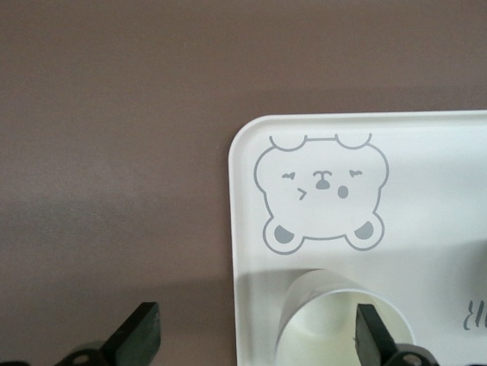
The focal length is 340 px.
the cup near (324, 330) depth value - 25.8 centimeters.
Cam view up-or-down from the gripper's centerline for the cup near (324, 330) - Down.
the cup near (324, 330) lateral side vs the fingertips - Right.
